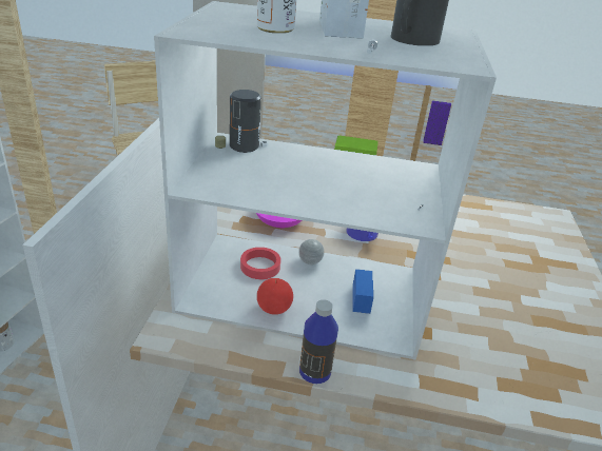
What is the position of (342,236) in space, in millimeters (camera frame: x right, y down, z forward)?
(111, 30, 1446)

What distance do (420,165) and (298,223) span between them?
1.400 ft

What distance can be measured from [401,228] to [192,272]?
1.699 ft

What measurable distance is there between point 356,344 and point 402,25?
622 millimetres

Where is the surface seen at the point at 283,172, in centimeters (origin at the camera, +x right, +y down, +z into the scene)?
(-3.7, -11.0, 109.6)

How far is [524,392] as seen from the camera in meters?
1.053

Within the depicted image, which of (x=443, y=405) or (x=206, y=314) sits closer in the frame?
(x=443, y=405)

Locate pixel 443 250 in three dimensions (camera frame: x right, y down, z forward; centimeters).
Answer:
(24.9, 4.3, 94.6)

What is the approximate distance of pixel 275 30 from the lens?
34.98 inches

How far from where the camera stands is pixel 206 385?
2107 millimetres

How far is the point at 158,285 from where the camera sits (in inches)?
63.64

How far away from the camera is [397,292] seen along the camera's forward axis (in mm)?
1260

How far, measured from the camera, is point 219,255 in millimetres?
1319

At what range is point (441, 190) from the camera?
1079 mm

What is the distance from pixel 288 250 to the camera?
53.61 inches

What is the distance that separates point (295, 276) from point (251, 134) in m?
0.360

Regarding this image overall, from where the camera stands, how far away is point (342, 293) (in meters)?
1.239

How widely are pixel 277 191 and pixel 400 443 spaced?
1.339m

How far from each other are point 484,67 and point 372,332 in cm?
58.4
